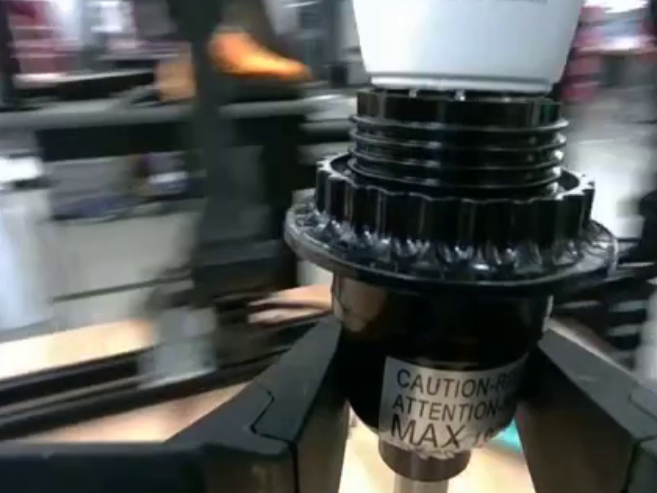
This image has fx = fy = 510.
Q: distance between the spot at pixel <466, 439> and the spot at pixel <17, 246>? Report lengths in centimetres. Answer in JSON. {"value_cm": 227.9}
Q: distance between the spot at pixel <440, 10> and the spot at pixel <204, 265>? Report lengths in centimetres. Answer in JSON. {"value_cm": 41.0}
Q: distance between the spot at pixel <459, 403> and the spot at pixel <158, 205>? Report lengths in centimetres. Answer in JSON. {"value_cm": 360.6}
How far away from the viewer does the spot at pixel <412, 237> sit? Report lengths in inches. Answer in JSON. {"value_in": 2.9}
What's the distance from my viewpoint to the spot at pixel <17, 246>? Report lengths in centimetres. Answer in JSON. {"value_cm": 203.1}
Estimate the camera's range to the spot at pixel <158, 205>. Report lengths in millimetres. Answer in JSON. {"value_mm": 3492}
